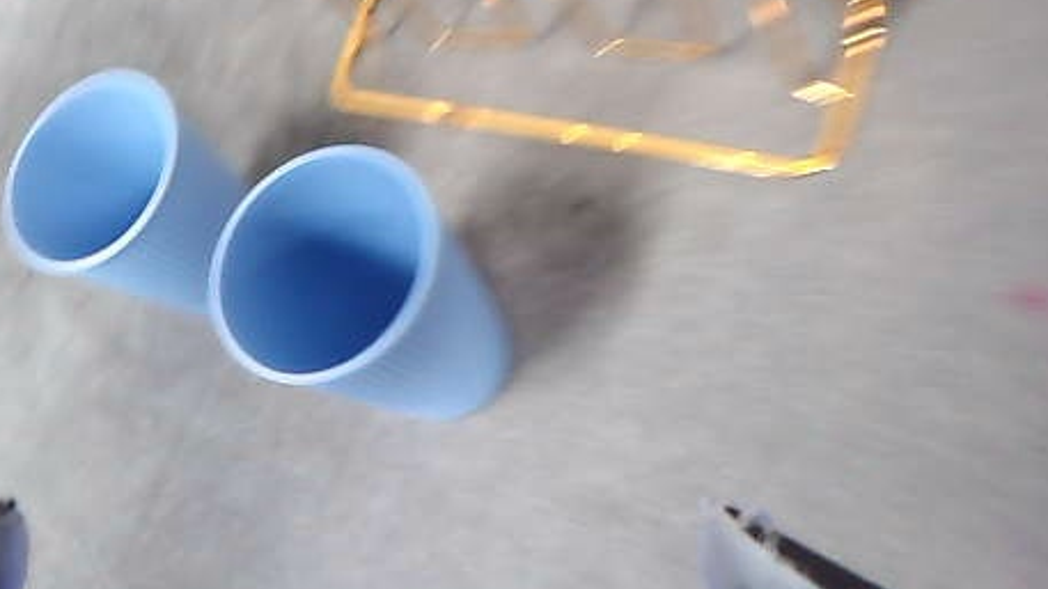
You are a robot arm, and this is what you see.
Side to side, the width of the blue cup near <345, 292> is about 4.1 in.
